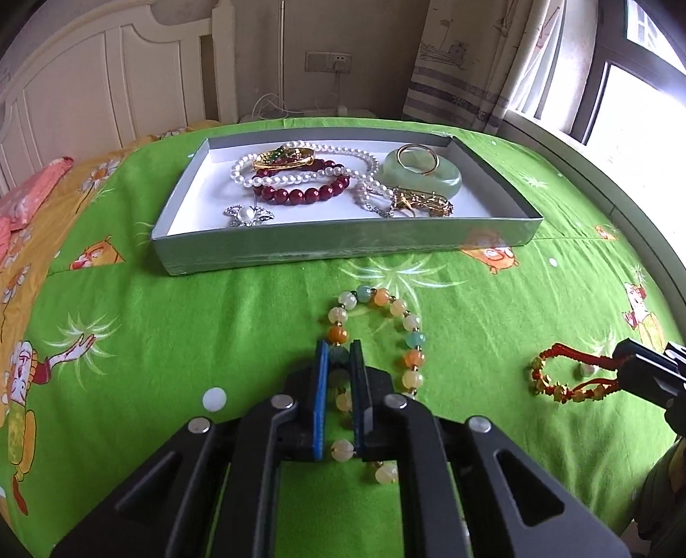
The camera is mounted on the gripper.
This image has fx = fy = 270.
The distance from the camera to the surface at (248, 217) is 0.168 meters.
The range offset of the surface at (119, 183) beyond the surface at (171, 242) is 0.103 meters.
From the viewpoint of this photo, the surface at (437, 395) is 0.119 meters away.
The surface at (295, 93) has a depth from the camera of 0.852 meters.
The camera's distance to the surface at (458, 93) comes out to 0.643 meters.
